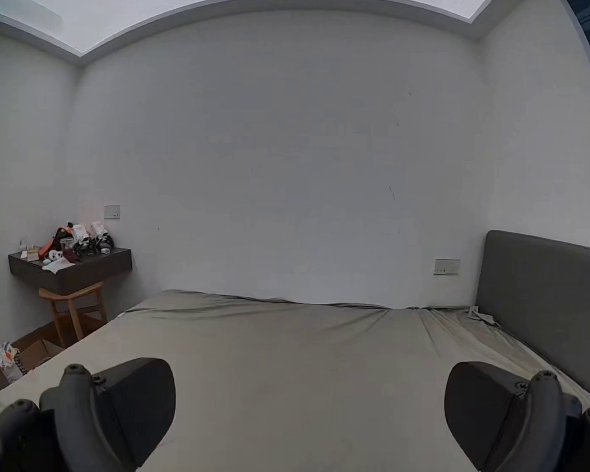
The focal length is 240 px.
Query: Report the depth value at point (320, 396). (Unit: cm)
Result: Somewhere near 61.0 cm.
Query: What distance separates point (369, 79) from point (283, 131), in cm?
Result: ~57.8 cm
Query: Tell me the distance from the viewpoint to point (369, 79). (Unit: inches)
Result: 45.0 in from the camera.
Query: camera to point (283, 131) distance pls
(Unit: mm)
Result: 1230 mm from the camera.
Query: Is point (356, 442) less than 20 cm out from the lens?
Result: no
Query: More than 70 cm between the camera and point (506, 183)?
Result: yes
